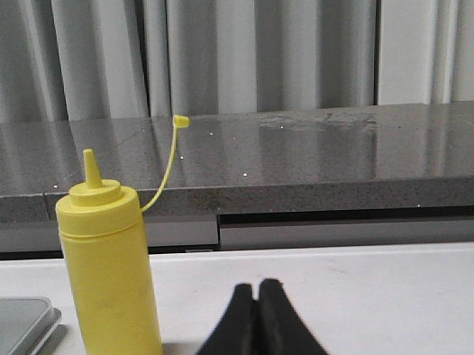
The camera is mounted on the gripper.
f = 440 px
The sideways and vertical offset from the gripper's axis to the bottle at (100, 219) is 11.9 cm to the left and 6.2 cm down.
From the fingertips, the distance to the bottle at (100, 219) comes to 24.1 cm.
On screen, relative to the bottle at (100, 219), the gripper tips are lower.
